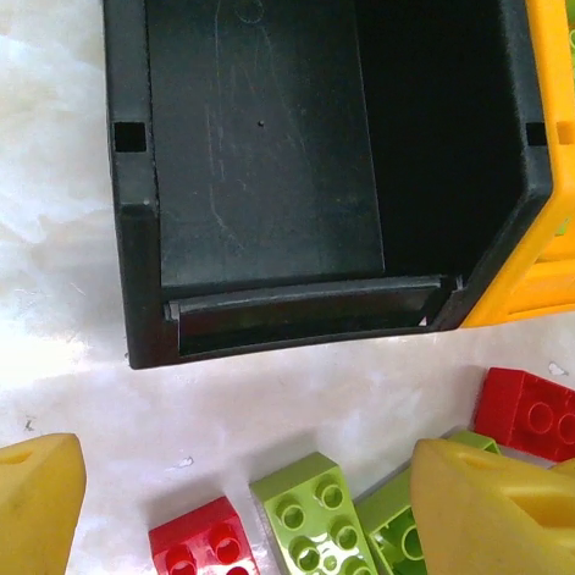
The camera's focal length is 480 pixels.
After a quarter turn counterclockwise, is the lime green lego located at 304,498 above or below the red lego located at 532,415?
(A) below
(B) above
A
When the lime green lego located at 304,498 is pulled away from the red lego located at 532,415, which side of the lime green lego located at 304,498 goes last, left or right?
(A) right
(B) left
A
